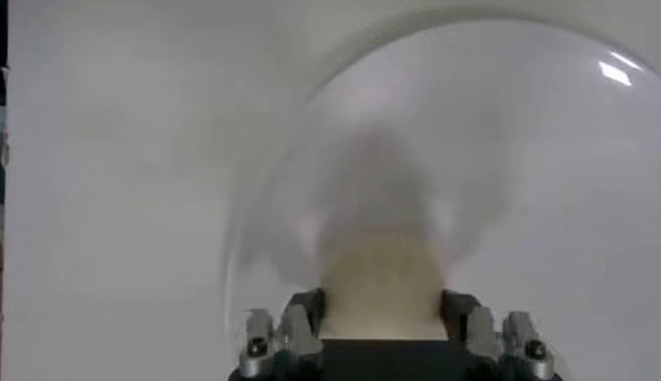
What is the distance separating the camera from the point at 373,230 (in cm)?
24.4

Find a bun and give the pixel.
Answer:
(382, 284)

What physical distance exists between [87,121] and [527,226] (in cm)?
26.5

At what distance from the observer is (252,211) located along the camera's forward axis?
0.236 metres

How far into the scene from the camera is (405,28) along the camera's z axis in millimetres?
263

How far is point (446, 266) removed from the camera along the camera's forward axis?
245 mm

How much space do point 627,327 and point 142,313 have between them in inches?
11.32

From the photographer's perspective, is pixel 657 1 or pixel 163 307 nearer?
pixel 163 307

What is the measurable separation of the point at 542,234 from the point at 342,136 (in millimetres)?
135

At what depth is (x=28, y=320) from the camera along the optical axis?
243 millimetres

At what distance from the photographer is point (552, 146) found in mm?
249

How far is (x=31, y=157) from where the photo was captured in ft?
0.827

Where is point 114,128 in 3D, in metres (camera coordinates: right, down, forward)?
(-0.123, -0.035, 0.254)

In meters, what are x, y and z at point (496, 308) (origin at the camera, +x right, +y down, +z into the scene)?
(0.099, 0.070, 0.243)

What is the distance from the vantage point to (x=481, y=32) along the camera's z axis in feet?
0.765

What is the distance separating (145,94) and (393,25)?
15.4 cm
